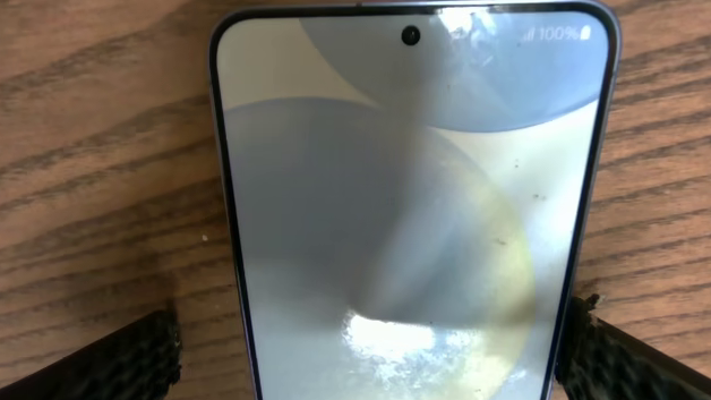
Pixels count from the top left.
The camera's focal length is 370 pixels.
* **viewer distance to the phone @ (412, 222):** 3.1 inches.
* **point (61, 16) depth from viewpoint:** 2.9 inches.
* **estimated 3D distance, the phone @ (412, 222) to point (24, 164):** 3.5 inches.
